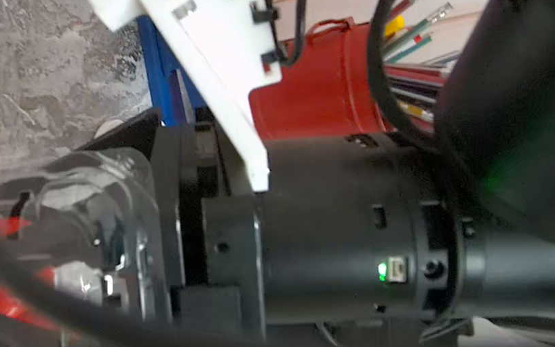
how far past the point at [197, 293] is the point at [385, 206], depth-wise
1 inch
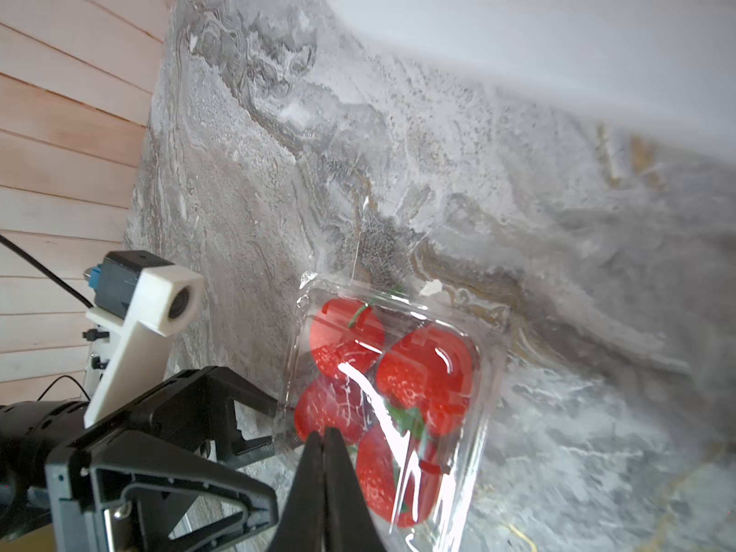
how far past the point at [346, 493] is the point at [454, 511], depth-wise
4 inches
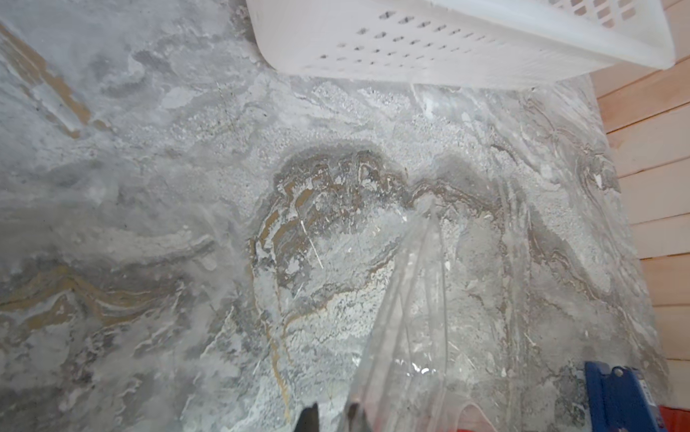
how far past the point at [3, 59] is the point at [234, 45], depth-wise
2 inches
